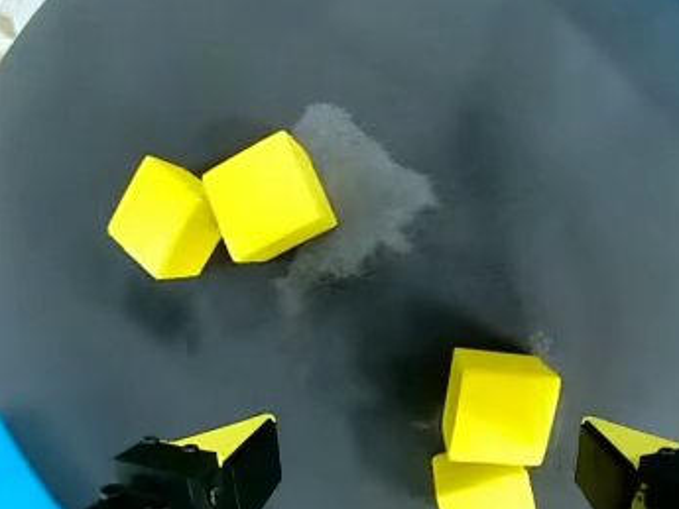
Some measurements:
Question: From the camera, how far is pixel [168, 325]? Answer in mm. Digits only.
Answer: 158

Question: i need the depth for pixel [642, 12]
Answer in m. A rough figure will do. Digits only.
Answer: 0.13

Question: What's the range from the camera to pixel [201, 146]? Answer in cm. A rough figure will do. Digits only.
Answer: 16

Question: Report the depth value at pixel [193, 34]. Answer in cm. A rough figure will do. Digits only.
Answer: 16

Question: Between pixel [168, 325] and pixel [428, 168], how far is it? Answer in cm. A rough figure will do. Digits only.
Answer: 12

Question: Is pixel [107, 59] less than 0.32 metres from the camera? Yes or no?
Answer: yes

